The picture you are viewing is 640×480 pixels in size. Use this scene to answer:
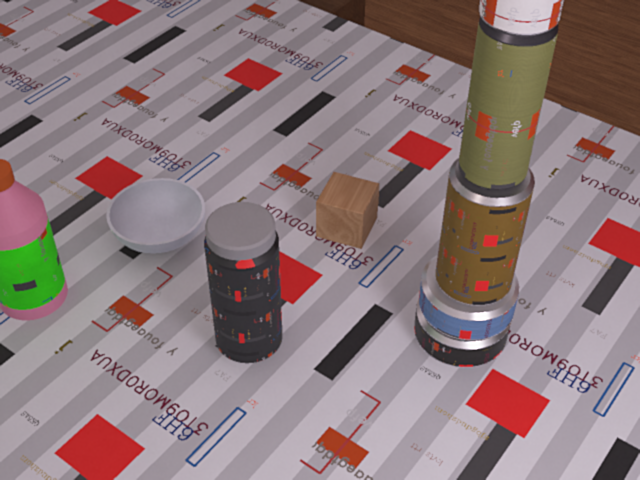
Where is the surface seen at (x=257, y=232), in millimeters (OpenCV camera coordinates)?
(-49, -6, 714)

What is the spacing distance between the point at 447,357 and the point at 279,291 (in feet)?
0.527

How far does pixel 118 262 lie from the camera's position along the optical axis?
35.21 inches

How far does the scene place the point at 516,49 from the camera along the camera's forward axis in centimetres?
59.3

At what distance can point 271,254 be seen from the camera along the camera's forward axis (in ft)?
2.373

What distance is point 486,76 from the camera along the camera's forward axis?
0.618 metres

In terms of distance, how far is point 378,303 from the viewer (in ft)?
2.815

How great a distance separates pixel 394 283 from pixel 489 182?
0.740 ft

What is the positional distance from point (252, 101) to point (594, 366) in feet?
1.679

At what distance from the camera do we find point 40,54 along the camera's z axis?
3.787 feet

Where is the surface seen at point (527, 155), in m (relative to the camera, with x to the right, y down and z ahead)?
(0.153, -0.062, 0.666)

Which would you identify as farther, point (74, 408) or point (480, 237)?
point (74, 408)

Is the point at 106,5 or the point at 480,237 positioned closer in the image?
the point at 480,237

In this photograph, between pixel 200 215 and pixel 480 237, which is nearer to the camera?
pixel 480 237

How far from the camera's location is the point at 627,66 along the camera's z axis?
225.0 cm

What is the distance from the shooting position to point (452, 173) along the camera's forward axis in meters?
0.701

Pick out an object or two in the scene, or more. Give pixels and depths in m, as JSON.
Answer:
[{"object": "jar", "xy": [244, 281], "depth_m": 0.724}]

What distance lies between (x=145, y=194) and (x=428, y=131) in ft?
1.097
